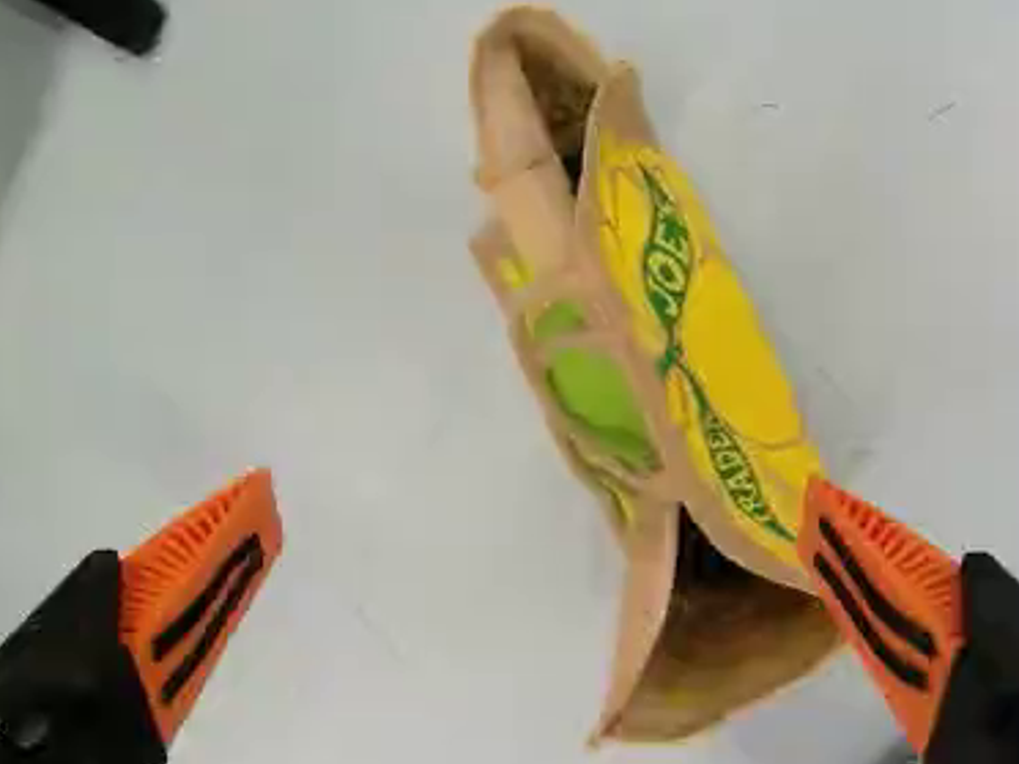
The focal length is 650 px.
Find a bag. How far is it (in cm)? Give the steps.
Position in the image: (642, 351)
Opposite edges: (561, 19), (734, 707)
Apparent size = sqrt((734 - 561)^2 + (707 - 19)^2) = 709 px
True size: about 42.4 cm
Depth = focal length * true size / apparent size = 650 * 42.4 / 709 = 38.9 cm
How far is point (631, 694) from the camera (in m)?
0.41
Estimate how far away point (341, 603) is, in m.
0.78
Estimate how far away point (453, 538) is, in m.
0.74
